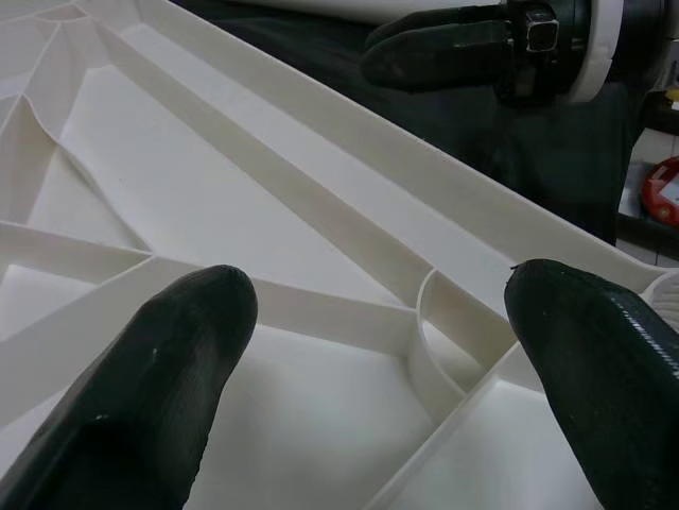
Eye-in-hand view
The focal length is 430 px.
the depth at the surface at (x=389, y=337)? Roughly is fine.
Answer:
~0.15 metres.
the depth at the surface at (x=293, y=187)? Roughly is fine.
Answer:
~0.19 metres.
the depth at the surface at (x=79, y=286)? Roughly is fine.
Answer:
~0.16 metres.
the depth at the surface at (x=284, y=252)? Roughly is fine.
Answer:
~0.18 metres.
the depth at the surface at (x=317, y=343)? Roughly is fine.
Answer:
~0.15 metres.
the depth at the surface at (x=568, y=203)? Roughly is fine.
Answer:
~0.20 metres.
